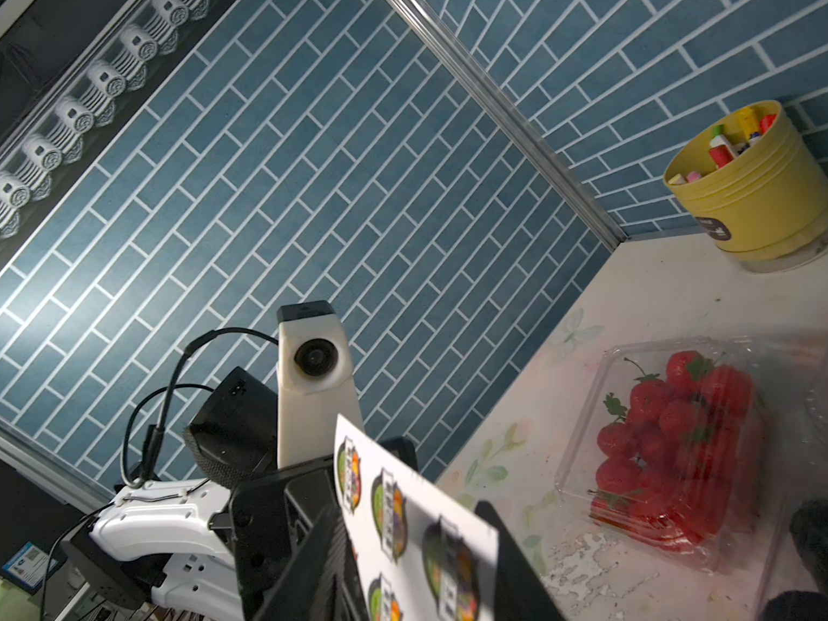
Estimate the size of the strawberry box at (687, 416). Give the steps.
Real size: about 20.3 cm
Edge pixels: (638, 542), (718, 341)
Size in the image = sqrt((718 - 638)^2 + (542 - 341)^2) = 216 px
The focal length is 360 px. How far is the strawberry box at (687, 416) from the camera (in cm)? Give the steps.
Depth = focal length * real size / size in the image = 360 * 20.3 / 216 = 33.8 cm
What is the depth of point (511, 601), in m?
0.062
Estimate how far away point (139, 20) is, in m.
0.625
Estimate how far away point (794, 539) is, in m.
0.231
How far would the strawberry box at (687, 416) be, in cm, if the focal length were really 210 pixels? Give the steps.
Depth = focal length * real size / size in the image = 210 * 20.3 / 216 = 19.7 cm
